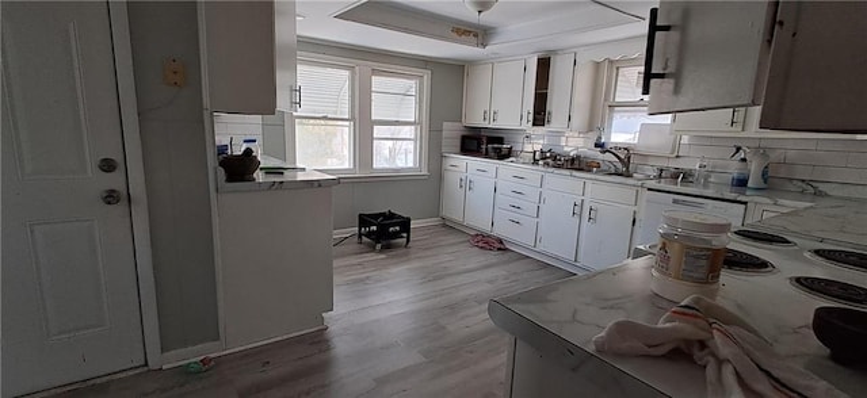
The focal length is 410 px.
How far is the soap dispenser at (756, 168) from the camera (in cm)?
293.4
